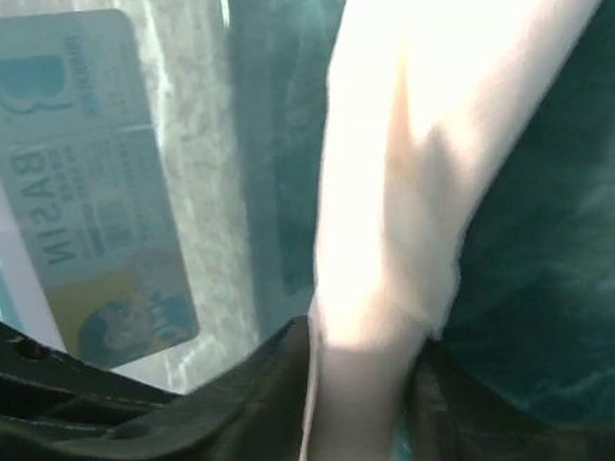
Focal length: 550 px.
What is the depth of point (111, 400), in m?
0.148
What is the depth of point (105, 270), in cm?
19.0
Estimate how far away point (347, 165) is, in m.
0.114
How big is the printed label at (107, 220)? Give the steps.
Actual span ≈ 12.2 cm
Endpoints: (32, 16), (156, 351)
Apparent span = √((156 − 32)² + (351 − 16)²) = 357 px
